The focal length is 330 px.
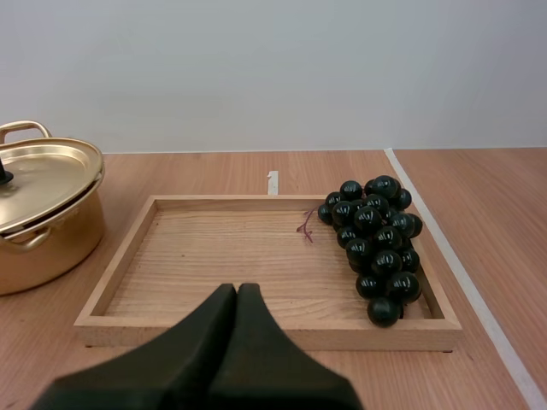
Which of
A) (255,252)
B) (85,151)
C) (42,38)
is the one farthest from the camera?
(42,38)

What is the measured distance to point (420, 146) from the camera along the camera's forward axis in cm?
47.5

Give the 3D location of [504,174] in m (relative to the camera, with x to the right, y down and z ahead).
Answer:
(0.287, -0.042, 0.414)

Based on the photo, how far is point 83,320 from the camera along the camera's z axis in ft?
0.74

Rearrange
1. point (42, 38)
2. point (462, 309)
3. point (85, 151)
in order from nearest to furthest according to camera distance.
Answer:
1. point (462, 309)
2. point (85, 151)
3. point (42, 38)

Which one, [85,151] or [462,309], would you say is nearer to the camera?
[462,309]

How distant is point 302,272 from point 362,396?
0.338 ft

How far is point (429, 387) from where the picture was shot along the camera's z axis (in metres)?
0.21

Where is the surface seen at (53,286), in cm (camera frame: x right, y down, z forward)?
(-19.4, 6.8, 28.4)

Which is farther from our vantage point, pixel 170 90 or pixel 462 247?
pixel 170 90

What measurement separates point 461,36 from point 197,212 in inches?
14.55

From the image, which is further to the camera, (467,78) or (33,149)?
(467,78)

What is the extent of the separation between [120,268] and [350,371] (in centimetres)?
19.6

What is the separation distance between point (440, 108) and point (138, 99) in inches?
16.01

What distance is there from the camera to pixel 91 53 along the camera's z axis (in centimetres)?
40.7

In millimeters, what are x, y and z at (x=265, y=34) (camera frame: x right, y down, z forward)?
(-14, -206, 390)

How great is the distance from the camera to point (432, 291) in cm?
24.2

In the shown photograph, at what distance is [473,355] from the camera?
0.738ft

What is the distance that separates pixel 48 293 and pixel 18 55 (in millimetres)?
321

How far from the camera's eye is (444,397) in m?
0.20

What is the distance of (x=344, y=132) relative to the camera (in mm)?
466

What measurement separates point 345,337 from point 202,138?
1.146 ft

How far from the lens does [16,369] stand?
0.23 metres
